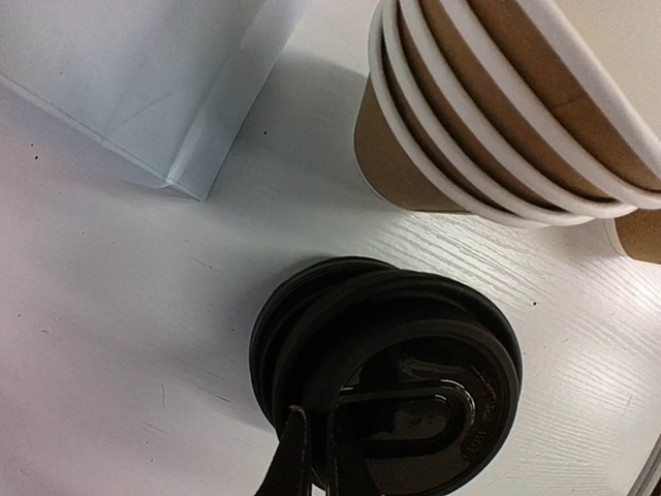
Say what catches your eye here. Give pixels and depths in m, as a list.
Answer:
- top lid [413, 362]: 0.095 m

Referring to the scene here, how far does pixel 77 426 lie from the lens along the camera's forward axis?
0.154 meters

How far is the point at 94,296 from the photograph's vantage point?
157mm

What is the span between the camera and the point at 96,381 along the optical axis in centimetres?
15.7

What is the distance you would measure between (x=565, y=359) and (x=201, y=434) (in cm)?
23.0

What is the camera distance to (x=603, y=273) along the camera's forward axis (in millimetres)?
191

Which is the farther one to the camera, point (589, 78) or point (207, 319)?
point (207, 319)

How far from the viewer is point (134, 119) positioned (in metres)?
0.067

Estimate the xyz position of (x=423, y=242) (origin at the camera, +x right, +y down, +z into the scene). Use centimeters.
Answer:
(5.3, 0.0, 17.6)

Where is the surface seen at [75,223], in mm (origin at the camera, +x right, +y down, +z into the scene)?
(-130, -10, 156)

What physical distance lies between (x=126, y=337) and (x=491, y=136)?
0.592 ft

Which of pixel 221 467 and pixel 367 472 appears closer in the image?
pixel 367 472

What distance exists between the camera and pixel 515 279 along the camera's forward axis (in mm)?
182

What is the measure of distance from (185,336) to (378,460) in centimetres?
11.2

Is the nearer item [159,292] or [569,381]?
[159,292]

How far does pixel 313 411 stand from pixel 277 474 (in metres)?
0.029

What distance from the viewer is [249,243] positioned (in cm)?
16.7

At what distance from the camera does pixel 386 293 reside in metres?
0.104
